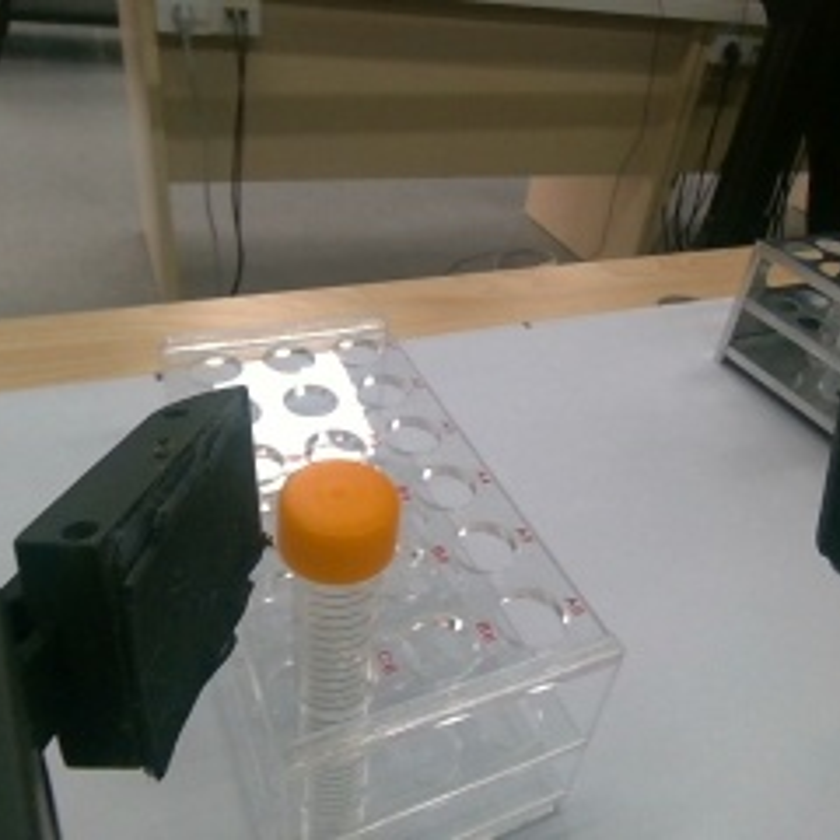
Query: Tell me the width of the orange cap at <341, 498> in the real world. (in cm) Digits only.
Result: 2.0
